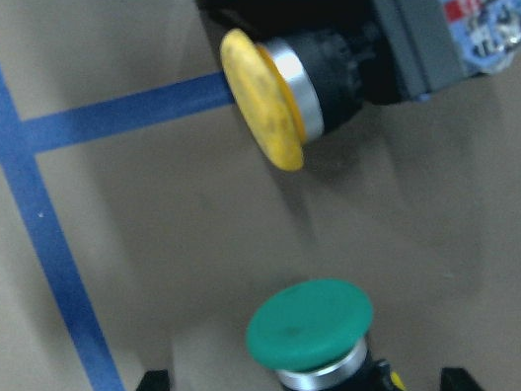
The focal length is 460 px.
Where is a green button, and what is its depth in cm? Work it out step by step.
Position in the image: (314, 321)
Opposite edges: (251, 352), (367, 298)
Span in pixels = √((367 - 251)² + (352 - 298)²) = 128 px
Real span ≈ 3.7 cm
Distance = focal length × real span / span in pixels = 460 × 3.7 / 128 = 13.3 cm
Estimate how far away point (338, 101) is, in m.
0.111
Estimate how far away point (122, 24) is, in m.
0.129
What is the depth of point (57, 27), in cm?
12.8
